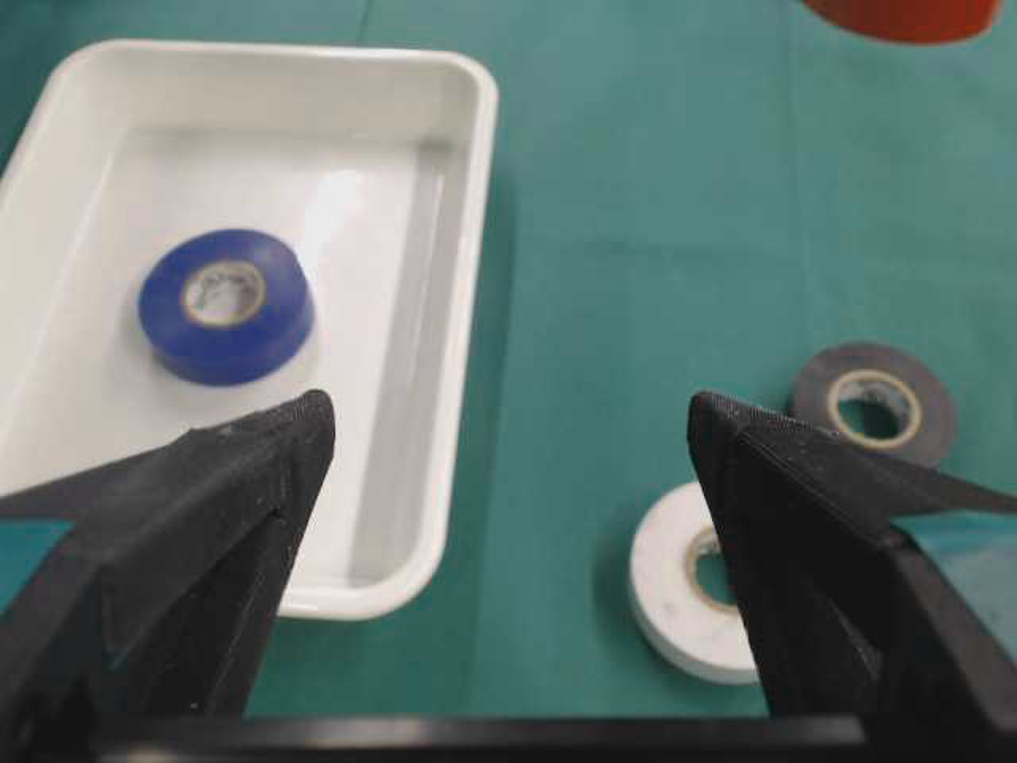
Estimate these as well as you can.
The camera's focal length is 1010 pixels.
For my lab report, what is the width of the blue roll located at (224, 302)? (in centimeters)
I'd say 7 centimeters.
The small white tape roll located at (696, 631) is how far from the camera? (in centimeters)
Somewhere near 37 centimeters.
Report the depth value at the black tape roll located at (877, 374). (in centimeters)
Looks like 43 centimeters.
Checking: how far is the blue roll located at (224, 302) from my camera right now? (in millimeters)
It's roughly 465 millimeters from the lens.
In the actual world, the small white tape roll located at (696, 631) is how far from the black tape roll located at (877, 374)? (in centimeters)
I get 14 centimeters.
